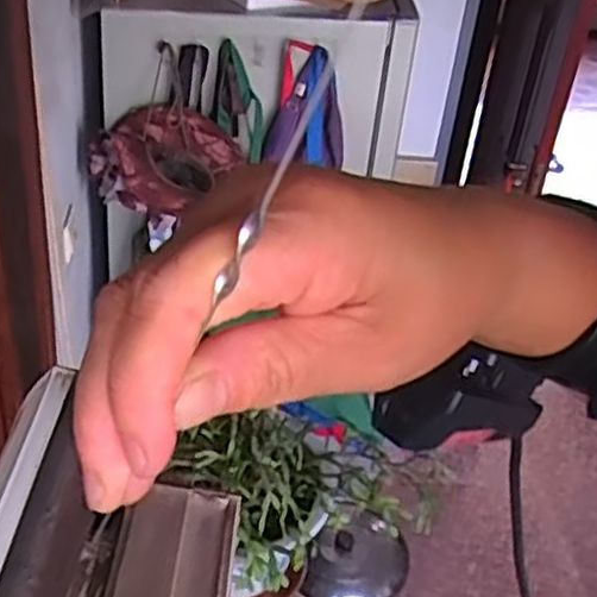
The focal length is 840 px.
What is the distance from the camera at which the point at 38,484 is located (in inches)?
7.33

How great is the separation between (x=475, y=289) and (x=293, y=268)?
5.2 cm

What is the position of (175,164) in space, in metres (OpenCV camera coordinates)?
(-0.233, -0.254, 1.579)

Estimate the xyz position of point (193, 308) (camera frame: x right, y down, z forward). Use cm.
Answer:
(-2.1, 0.2, 17.1)

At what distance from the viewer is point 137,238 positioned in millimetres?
1688

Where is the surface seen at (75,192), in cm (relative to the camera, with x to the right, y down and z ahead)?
(-42.8, -20.4, 159.0)

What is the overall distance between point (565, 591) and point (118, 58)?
1.71 meters

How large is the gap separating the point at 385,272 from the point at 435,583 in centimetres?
216.3

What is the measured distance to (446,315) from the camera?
0.21 metres

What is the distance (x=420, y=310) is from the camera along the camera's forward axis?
0.20 metres

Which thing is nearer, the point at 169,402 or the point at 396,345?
the point at 169,402

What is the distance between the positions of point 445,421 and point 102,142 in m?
1.34

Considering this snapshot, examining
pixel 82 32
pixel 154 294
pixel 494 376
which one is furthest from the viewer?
pixel 82 32

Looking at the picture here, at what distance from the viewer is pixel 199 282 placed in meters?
0.17

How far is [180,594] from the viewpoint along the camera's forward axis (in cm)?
19.3

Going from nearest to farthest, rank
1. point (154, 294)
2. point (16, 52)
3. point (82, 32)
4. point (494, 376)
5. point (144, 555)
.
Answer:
1. point (154, 294)
2. point (144, 555)
3. point (494, 376)
4. point (16, 52)
5. point (82, 32)

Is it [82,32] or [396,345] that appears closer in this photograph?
[396,345]

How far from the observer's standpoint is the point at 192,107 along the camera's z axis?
61.70 inches

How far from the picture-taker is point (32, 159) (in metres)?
1.14

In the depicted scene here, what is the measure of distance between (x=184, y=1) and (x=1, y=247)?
74.9cm

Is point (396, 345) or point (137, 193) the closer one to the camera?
point (396, 345)

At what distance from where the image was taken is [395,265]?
19.3 cm

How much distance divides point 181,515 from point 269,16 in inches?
55.12
